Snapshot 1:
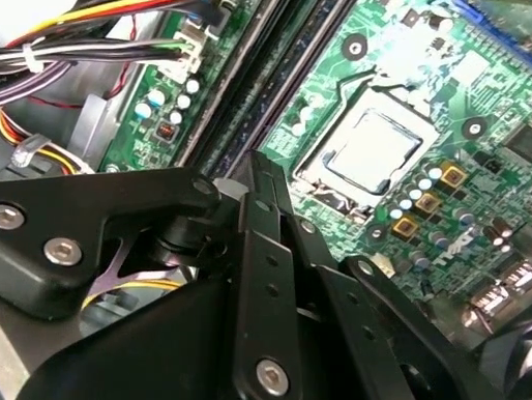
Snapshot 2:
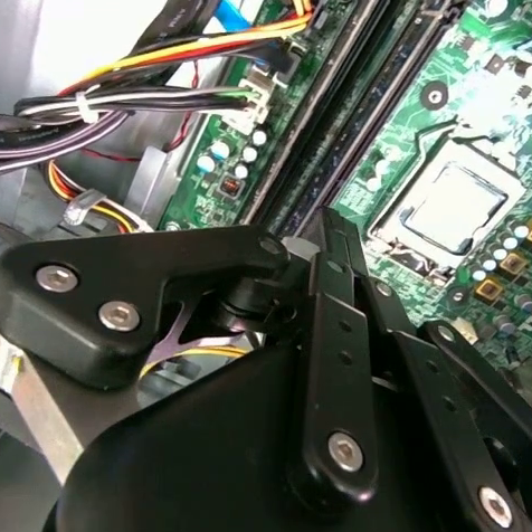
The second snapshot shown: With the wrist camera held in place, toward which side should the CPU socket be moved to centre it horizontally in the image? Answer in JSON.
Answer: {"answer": "left"}
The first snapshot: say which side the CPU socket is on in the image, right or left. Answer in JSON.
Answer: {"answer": "right"}
